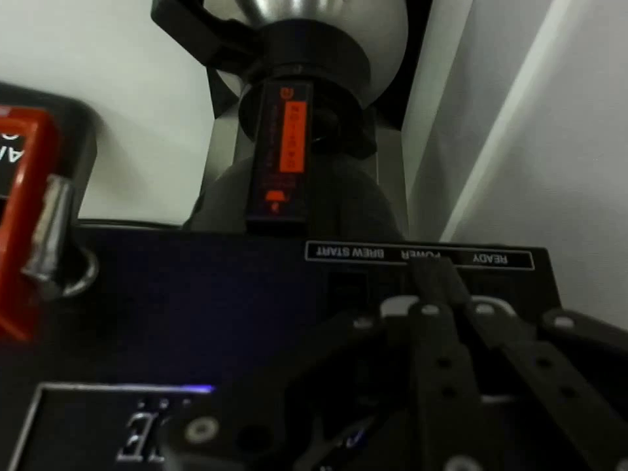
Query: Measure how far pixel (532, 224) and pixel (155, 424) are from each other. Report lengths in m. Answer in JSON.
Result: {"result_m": 0.294}
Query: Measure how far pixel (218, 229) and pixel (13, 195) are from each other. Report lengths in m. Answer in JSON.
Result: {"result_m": 0.096}
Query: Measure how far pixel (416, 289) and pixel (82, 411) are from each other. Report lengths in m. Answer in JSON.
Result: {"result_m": 0.110}
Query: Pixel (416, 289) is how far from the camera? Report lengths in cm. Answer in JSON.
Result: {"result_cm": 14.6}
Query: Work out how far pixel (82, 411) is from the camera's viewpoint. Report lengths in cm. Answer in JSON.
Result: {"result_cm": 15.3}
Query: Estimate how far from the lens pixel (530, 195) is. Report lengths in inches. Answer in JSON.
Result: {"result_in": 13.8}
